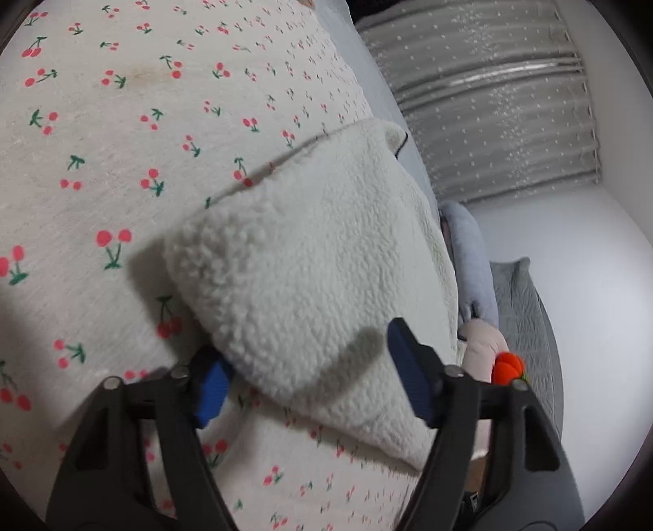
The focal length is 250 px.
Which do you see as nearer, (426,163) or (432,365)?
(432,365)

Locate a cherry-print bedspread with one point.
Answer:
(102,163)

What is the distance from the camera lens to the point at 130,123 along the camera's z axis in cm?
6.7

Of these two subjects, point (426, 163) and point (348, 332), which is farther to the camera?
point (426, 163)

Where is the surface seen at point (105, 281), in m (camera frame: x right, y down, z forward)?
(-0.065, 0.007, 0.057)

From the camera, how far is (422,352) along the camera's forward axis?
0.325 feet

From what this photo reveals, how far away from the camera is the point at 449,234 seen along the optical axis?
112.6 cm

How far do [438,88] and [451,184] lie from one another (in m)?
0.969

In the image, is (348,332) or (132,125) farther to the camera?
(348,332)

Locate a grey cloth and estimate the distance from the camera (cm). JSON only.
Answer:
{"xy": [469, 253], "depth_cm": 92.6}

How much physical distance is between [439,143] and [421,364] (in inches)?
94.75

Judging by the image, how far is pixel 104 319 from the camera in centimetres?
5.5

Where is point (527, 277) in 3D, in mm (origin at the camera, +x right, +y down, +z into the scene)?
(1538, 133, 1326)

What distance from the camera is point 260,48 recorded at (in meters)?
0.148

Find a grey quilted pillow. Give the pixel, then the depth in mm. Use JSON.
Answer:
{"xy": [527, 311], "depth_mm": 1154}

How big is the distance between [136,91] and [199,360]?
0.118 meters

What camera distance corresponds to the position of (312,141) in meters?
0.187

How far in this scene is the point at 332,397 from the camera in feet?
0.361

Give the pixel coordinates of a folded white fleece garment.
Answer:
[310, 266]

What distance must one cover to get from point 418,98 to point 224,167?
7.327 feet

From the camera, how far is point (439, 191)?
7.392 feet
